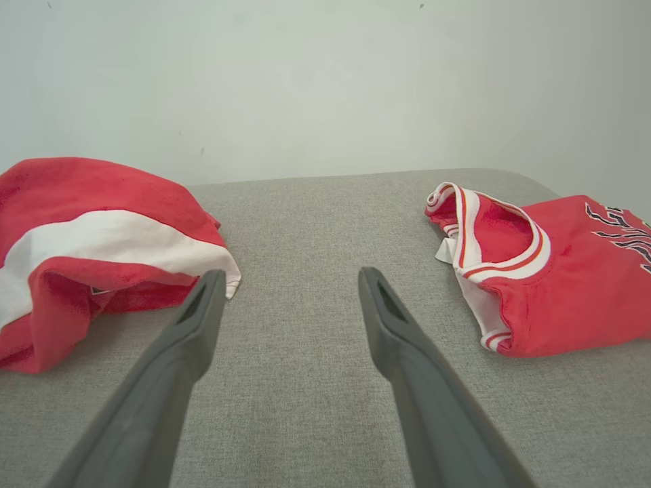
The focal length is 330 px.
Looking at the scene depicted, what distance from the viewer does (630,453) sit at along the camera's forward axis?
0.543 ft

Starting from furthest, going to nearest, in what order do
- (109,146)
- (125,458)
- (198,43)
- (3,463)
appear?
(109,146) → (198,43) → (3,463) → (125,458)

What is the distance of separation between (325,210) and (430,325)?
0.597ft

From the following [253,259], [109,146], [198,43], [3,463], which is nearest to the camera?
[3,463]

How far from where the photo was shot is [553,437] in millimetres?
172

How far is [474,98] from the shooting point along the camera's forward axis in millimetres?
618

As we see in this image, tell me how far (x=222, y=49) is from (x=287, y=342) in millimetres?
521

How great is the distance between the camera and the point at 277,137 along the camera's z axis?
620 millimetres

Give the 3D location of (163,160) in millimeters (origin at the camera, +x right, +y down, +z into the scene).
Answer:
(-309, -160, 621)

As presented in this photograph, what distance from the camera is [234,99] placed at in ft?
1.908

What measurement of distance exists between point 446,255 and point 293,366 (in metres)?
0.160

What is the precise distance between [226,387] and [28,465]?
0.112 meters

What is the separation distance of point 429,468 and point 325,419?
133 mm

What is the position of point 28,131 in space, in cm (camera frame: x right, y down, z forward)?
(-54.4, -20.9, 56.6)

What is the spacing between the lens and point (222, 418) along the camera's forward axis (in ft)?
0.578

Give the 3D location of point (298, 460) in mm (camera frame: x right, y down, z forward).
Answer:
(-14, 112, 160)

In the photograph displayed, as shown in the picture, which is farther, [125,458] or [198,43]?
[198,43]

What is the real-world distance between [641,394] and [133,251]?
31.6 centimetres

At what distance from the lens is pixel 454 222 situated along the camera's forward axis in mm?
305

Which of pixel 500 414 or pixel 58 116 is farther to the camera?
pixel 58 116

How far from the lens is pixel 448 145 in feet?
2.155

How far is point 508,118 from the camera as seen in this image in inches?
25.26

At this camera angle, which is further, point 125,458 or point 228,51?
point 228,51
